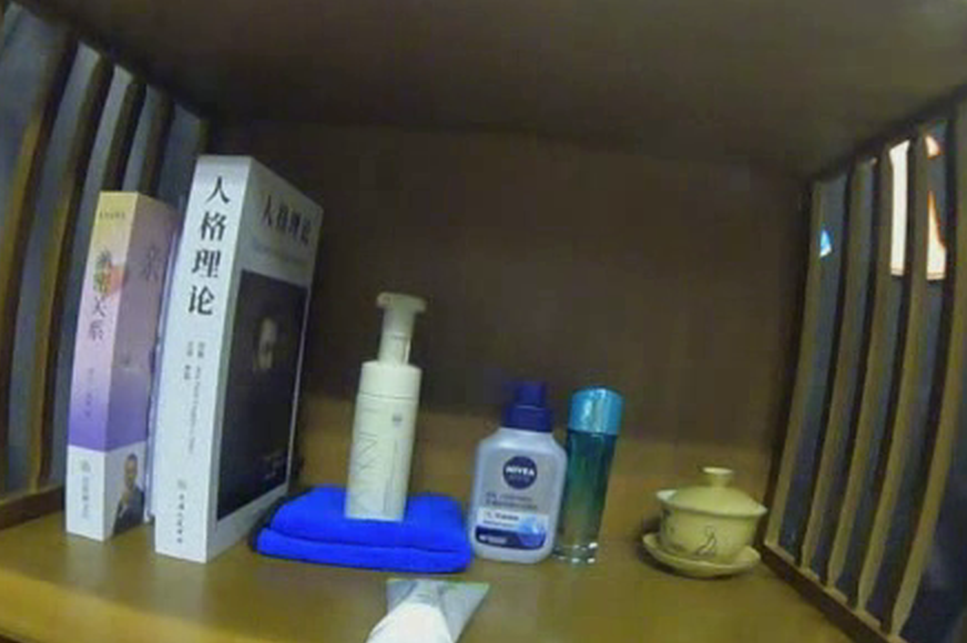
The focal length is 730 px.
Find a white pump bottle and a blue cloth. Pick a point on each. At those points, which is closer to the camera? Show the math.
White pump bottle: pixel (382, 433), depth ≈ 49.1 cm
Blue cloth: pixel (411, 544), depth ≈ 44.0 cm
Comparison: 44.0 < 49.1
Answer: blue cloth
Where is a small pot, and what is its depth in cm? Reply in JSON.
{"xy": [706, 533], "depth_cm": 46.8}
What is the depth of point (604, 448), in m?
0.489
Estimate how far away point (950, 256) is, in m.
0.329
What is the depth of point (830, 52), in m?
0.327
